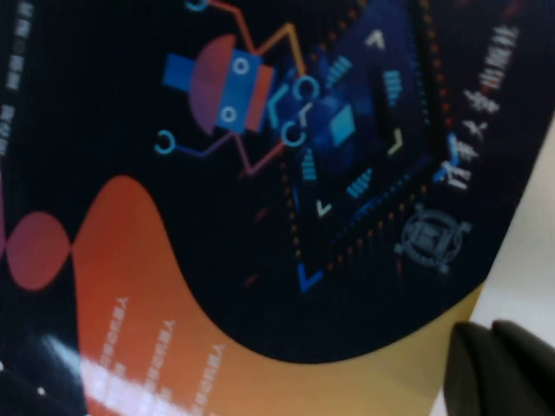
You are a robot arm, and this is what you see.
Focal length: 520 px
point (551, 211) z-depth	14.4 cm
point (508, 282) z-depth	14.8 cm
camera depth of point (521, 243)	14.6 cm
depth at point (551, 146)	14.2 cm
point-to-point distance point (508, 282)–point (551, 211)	2.3 cm
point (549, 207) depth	14.4 cm
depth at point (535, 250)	14.5 cm
